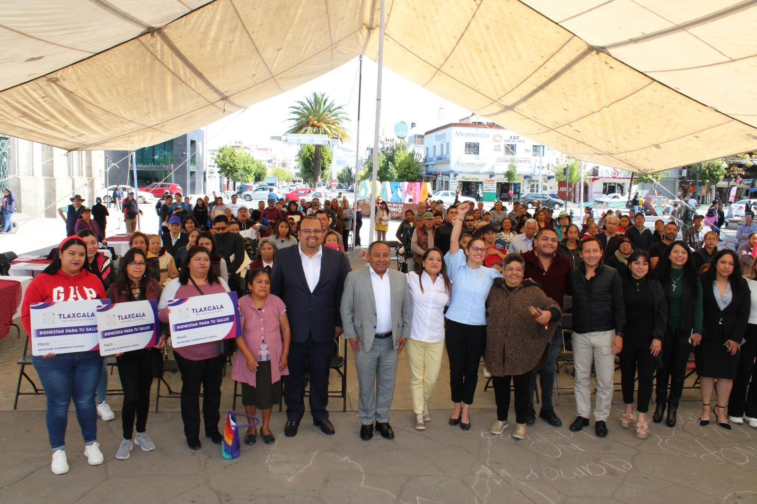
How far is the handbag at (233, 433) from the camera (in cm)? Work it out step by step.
Endpoints: (242, 413), (233, 459)
True span ≈ 35.0 cm
Span in the image = √((242 - 233)² + (459 - 413)²) = 47 px
Focal length ≈ 530 px
Depth = focal length × true span / span in the image = 530 × 35.0 / 47 = 394.7 cm
